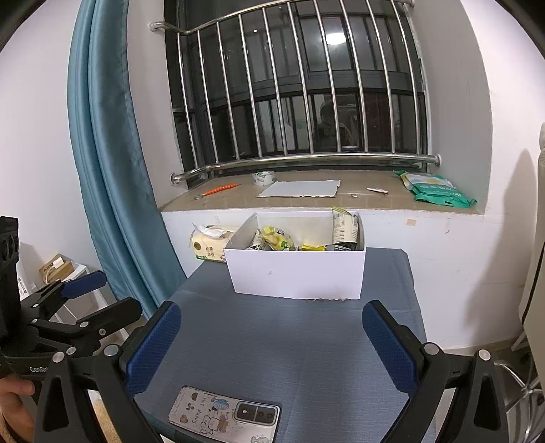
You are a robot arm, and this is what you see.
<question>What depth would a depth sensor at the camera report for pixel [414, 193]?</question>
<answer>63.6 centimetres</answer>
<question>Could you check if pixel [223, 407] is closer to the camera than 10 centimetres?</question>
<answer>Nope</answer>
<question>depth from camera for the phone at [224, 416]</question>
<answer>20.9 centimetres</answer>
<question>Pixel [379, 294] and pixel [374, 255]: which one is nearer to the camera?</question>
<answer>Pixel [379, 294]</answer>
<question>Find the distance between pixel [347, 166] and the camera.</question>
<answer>105.8 centimetres</answer>
